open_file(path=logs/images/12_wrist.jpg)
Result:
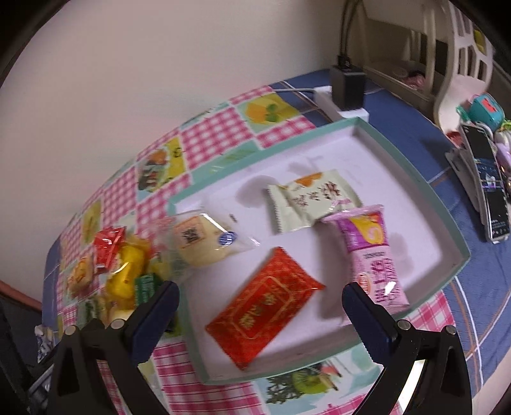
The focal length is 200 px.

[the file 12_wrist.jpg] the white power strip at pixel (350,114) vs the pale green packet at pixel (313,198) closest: The pale green packet.
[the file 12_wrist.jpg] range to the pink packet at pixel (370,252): 5.4 inches.
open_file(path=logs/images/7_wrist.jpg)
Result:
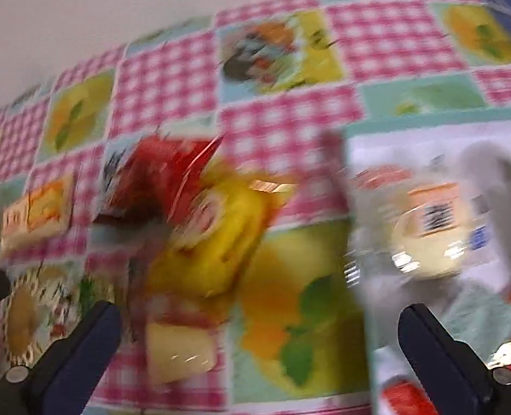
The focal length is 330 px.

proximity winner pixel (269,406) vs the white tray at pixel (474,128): Pixel (269,406).
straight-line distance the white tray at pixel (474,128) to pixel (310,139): 5.2 inches.
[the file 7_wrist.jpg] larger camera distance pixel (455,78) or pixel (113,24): Pixel (113,24).
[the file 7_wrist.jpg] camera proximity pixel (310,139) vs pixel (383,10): Pixel (310,139).
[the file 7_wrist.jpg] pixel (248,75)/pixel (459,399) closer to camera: Pixel (459,399).
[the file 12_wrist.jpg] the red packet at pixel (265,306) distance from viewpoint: 6.6 inches.
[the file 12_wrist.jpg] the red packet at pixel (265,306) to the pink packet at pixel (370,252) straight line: 4.1 inches.
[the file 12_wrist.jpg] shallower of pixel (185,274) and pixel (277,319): Pixel (277,319).
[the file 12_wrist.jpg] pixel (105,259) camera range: 8.5 inches.
